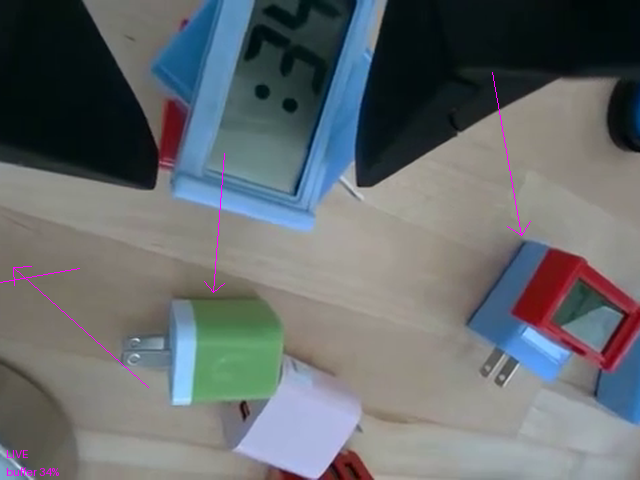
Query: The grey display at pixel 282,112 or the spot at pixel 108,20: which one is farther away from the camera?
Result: The spot at pixel 108,20 is further away.
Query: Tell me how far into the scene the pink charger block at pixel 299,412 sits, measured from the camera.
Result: Close to 17.3 cm.
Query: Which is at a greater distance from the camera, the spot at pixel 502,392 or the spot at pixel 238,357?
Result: The spot at pixel 502,392 is the more distant one.
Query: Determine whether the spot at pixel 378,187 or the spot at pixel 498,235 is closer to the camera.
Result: the spot at pixel 378,187
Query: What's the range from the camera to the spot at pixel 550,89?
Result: It's 21.0 cm away.
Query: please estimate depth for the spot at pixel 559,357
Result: Close to 21.7 cm.
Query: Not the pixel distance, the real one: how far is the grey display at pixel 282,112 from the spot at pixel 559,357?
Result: My estimate is 19.2 cm.
